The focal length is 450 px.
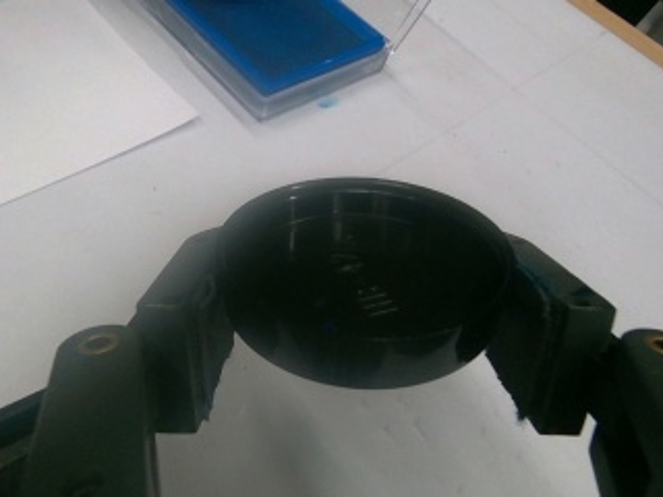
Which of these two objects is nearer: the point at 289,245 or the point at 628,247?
the point at 289,245

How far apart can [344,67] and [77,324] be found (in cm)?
16.2

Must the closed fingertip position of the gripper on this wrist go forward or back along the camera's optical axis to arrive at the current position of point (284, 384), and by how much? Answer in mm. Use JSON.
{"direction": "forward", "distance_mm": 30}

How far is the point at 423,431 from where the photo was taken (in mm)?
147

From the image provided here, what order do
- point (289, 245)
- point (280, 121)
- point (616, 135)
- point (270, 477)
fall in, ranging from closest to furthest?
point (289, 245) < point (270, 477) < point (280, 121) < point (616, 135)

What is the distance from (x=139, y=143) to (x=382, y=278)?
13.2 cm

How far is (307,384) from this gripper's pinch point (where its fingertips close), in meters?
0.05

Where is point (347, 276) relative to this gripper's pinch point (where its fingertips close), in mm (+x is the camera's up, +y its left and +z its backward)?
(3, 2, 24)

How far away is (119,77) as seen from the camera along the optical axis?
7.55 inches

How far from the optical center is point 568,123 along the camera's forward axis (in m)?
0.27

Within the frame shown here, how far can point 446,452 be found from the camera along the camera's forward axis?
0.476ft

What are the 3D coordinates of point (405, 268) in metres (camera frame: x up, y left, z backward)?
(-0.004, -0.014, -0.088)

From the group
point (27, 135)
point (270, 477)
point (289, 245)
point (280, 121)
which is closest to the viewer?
point (289, 245)

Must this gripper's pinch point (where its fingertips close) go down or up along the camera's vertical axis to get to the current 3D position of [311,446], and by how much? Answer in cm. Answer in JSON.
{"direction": "down", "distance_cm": 5.1}

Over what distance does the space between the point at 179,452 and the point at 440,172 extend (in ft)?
0.53

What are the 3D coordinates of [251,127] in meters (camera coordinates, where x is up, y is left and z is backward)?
(0.053, 0.035, -0.197)

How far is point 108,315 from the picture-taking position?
0.14 meters

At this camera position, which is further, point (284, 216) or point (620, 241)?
point (620, 241)

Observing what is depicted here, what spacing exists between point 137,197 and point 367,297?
0.11 m

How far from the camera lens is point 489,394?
0.526 ft

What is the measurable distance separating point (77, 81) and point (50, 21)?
0.04 metres

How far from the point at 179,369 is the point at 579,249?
0.20 m

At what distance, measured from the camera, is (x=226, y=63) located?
0.647 ft

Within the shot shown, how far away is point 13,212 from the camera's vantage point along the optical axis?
147 millimetres

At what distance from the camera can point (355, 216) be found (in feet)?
0.31

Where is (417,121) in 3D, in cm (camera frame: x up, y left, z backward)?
(6.5, -4.4, -23.1)

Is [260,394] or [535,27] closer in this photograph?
[260,394]
